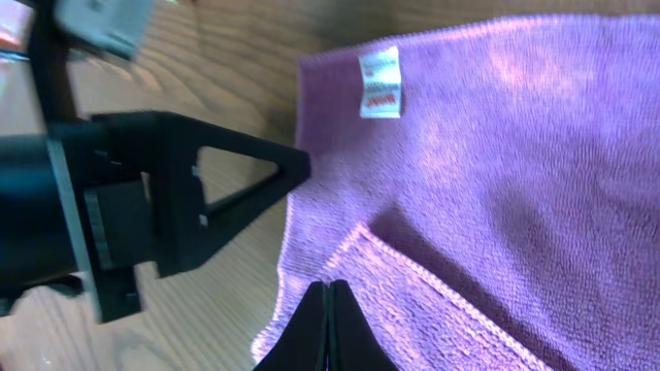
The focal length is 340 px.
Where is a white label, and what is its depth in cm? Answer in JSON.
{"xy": [378, 63], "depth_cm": 18.2}
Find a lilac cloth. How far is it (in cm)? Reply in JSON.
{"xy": [500, 183], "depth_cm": 14.4}
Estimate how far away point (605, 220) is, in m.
0.124
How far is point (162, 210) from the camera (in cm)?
12.7
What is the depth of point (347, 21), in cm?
20.8
